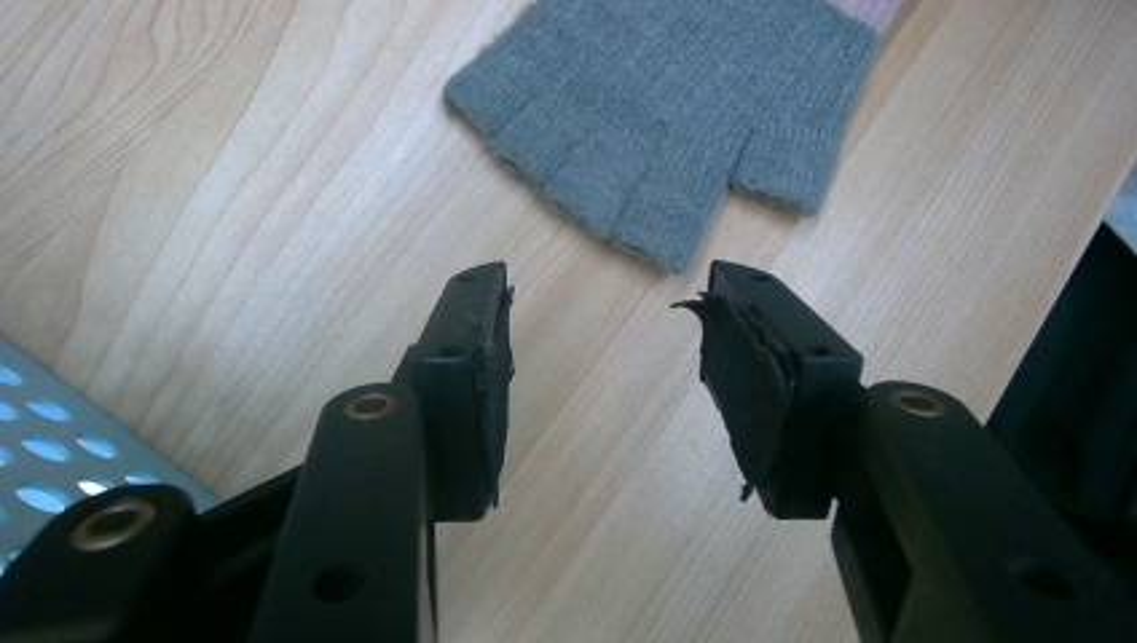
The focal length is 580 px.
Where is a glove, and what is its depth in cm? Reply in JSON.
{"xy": [671, 113], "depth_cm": 17.9}
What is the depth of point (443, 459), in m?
0.084
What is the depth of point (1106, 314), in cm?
19.2
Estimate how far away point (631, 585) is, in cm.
16.4
